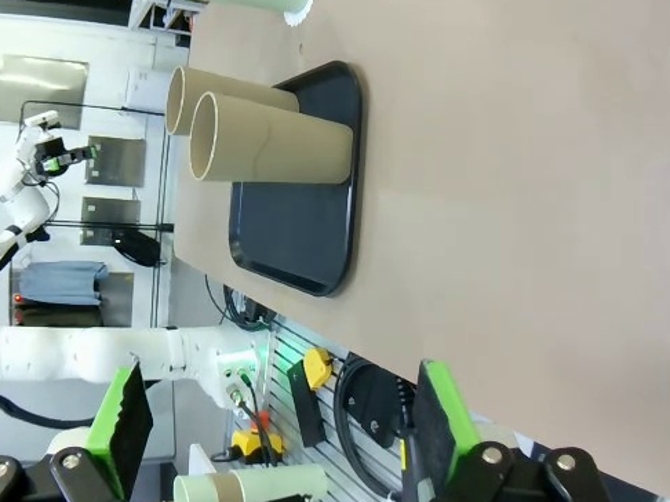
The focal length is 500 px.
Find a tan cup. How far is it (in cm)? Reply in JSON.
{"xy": [243, 141], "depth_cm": 44.5}
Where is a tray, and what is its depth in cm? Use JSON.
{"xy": [291, 231], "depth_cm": 63.5}
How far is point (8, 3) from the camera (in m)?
3.73
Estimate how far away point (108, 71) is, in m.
4.11
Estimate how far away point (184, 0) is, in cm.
294.9
